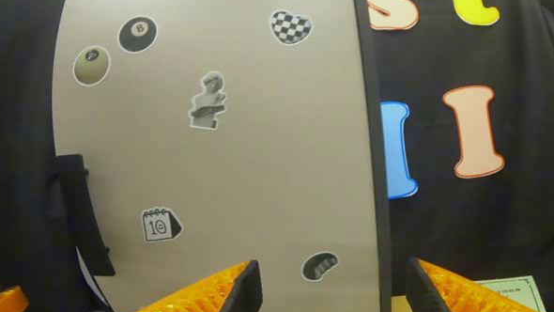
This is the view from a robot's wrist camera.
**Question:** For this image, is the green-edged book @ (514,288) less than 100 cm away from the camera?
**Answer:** yes

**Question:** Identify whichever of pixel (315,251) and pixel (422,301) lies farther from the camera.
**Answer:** pixel (315,251)

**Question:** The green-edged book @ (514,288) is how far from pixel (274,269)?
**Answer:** approximately 57.5 cm

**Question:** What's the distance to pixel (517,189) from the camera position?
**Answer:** approximately 66.9 cm

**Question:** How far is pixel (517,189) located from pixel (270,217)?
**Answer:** approximately 78.4 cm

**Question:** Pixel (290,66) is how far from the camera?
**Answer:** approximately 31.9 cm

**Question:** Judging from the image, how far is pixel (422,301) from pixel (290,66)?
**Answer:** approximately 28.6 cm

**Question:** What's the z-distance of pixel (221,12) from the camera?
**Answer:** approximately 29.6 cm

